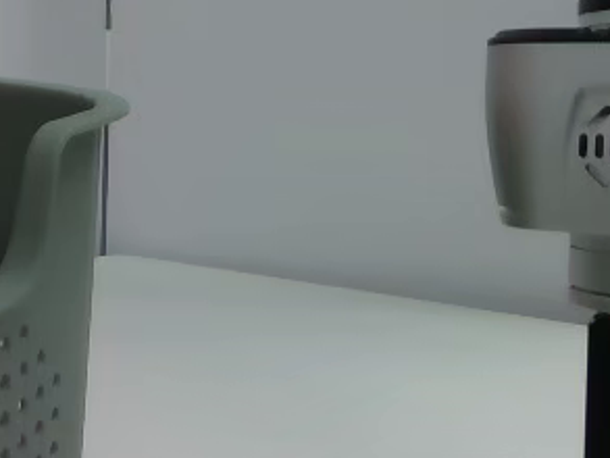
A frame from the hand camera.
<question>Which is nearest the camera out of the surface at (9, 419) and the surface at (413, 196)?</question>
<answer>The surface at (9, 419).</answer>
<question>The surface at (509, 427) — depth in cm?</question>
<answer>64.2 cm.</answer>
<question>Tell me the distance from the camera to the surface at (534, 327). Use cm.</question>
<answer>79.9 cm.</answer>
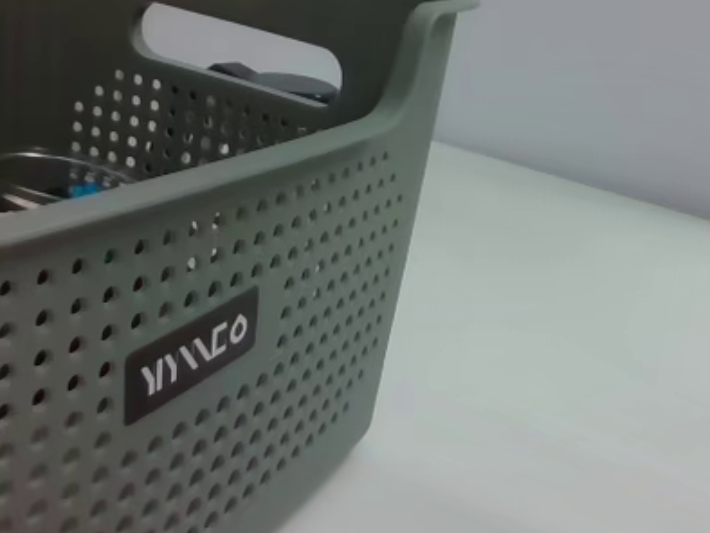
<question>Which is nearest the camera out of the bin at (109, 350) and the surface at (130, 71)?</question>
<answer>The bin at (109, 350).</answer>
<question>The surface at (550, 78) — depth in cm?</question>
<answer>91.4 cm.</answer>
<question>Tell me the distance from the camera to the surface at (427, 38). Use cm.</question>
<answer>36.8 cm.</answer>
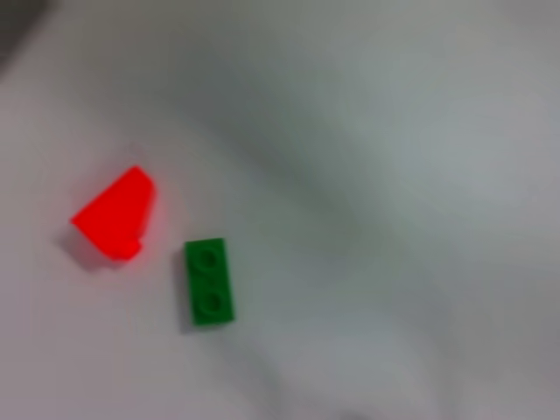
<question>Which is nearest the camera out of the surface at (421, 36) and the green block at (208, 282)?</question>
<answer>The green block at (208, 282).</answer>
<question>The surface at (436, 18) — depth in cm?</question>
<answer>24.2 cm.</answer>
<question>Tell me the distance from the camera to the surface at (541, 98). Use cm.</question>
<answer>23.8 cm.</answer>
